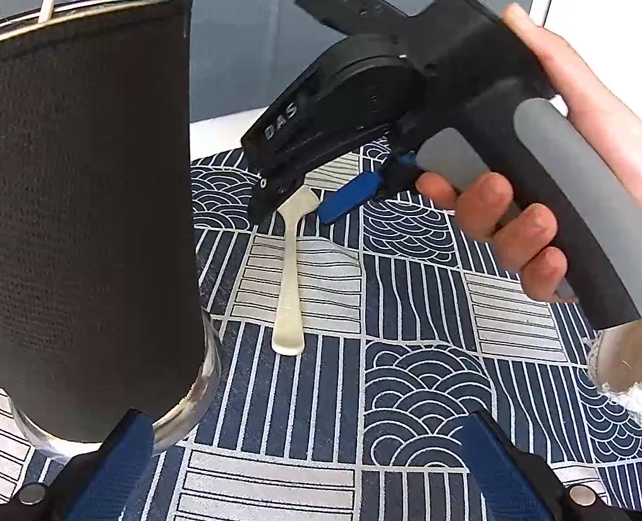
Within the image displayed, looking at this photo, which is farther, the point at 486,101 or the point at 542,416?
the point at 542,416

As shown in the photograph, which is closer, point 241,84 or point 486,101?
point 486,101

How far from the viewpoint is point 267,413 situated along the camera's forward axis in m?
0.167

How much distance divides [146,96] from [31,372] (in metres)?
0.090

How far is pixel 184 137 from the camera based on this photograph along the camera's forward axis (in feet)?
0.354

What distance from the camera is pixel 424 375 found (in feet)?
0.644

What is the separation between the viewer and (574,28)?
1.919 ft

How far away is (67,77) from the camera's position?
5.7 centimetres

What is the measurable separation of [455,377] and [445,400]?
16mm

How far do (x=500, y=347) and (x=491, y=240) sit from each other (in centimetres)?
11.0

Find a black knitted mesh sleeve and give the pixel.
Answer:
[42, 223]

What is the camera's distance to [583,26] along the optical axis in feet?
1.861

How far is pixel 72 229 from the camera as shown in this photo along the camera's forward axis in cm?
7.6

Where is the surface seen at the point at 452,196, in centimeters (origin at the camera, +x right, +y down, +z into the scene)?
(5.2, -2.6, 14.8)

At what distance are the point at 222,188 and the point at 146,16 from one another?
0.758 feet

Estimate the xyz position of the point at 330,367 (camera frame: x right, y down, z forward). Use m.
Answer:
(0.005, 0.054, 0.191)

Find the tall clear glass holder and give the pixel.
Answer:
[199,393]

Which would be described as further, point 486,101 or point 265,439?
point 265,439

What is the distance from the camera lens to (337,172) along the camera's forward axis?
34.2 centimetres
